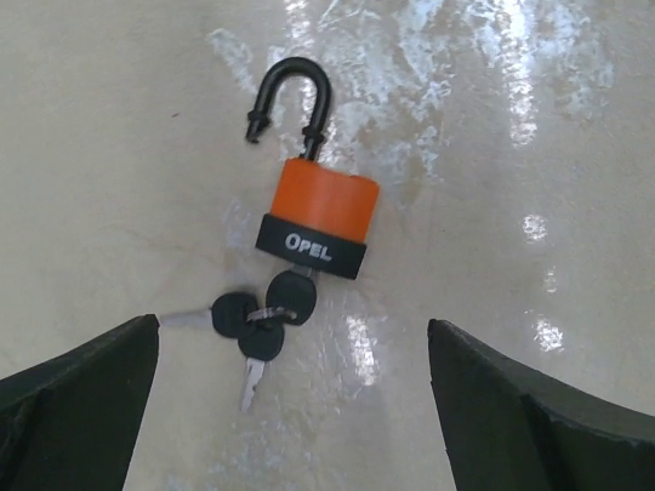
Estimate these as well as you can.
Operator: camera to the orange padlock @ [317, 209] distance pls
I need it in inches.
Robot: About 7.7 in.
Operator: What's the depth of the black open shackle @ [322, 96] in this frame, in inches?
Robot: About 8.0 in.
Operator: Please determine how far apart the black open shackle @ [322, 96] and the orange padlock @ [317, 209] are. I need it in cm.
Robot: About 4.9 cm.
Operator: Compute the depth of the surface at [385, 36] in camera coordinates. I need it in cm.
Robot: About 20.2 cm.
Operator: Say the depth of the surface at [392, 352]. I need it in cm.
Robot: About 22.7 cm.
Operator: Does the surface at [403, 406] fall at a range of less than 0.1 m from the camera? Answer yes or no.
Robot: No.
